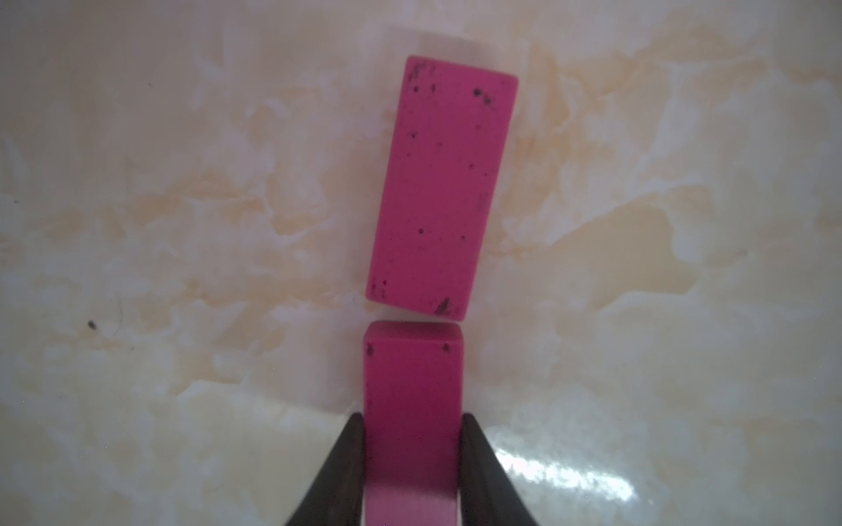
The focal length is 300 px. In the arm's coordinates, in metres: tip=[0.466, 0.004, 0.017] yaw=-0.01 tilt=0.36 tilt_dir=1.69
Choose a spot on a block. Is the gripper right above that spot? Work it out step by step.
Block: pixel (410, 353)
Going straight down, the gripper lands at: (412, 427)
Offset right in the picture: about 0.000 m
Offset up in the picture: about 0.029 m
Picture right, in the arm's axes = (cos(yaw), sin(yaw)) = (cos(-0.01), sin(-0.01)) = (1.000, -0.010)
Picture up, in the arm's axes = (-sin(yaw), cos(yaw)) = (0.010, 1.000)
Move = offset right * picture right + offset up * picture up = 0.000 * (1.000, -0.010) + 0.029 * (0.010, 1.000) = (0.000, 0.029) m
Target = tip + move = (0.466, 0.004) + (0.000, 0.029) = (0.466, 0.033) m
Distance to move = sqrt(0.000^2 + 0.029^2) = 0.029 m
Lined up (within 0.02 m)? 0.029 >= 0.02, so no
